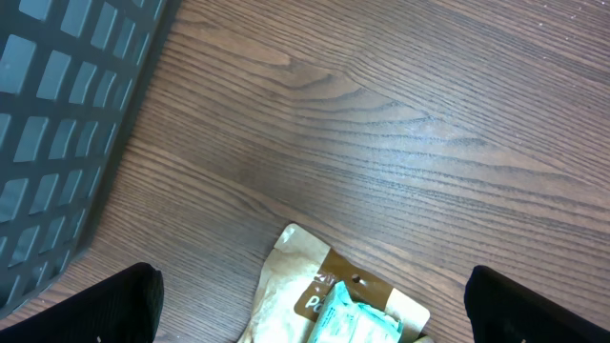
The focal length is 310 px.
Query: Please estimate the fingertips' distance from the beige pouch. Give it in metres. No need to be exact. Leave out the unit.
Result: 0.18
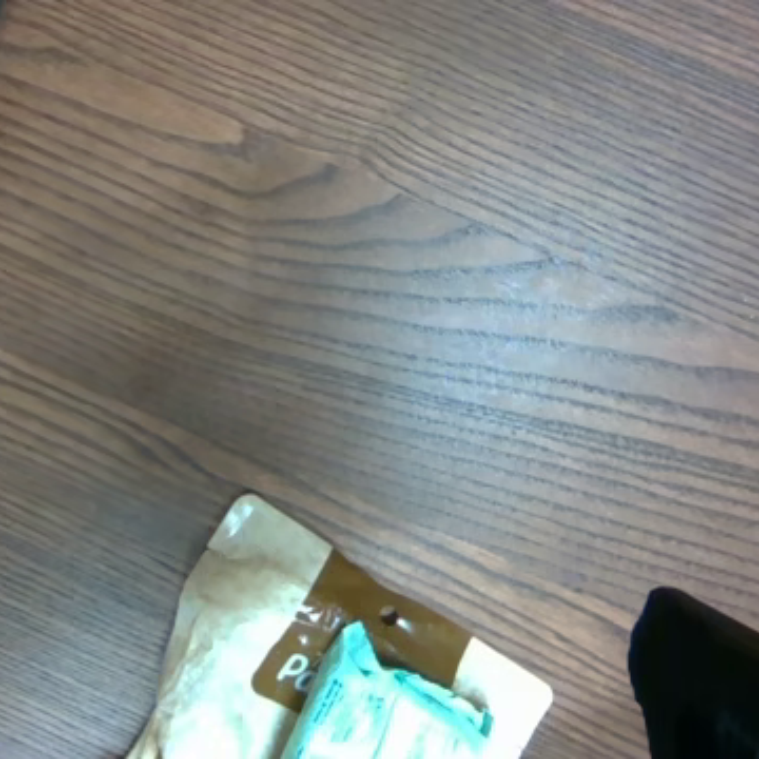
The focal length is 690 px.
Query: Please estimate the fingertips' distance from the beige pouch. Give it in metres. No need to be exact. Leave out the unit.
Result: 0.18
